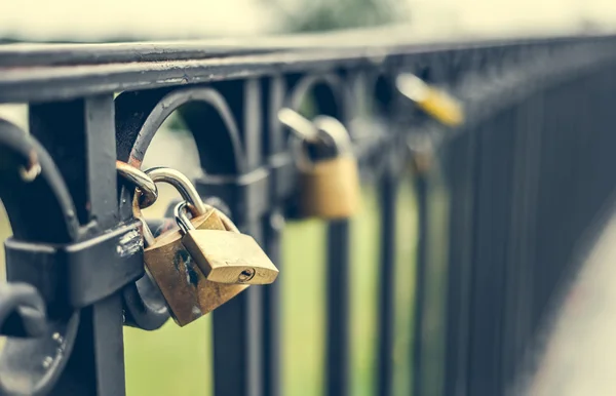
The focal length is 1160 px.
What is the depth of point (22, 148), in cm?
39.4
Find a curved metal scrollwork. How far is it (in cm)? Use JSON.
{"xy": [137, 148], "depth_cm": 46.0}
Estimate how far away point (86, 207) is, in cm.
42.7
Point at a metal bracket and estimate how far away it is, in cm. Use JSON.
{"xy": [78, 266], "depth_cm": 42.3}
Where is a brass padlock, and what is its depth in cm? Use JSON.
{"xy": [180, 263], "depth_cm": 45.6}
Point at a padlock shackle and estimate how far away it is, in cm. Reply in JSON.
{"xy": [179, 186], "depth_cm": 47.1}
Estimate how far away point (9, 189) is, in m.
0.416
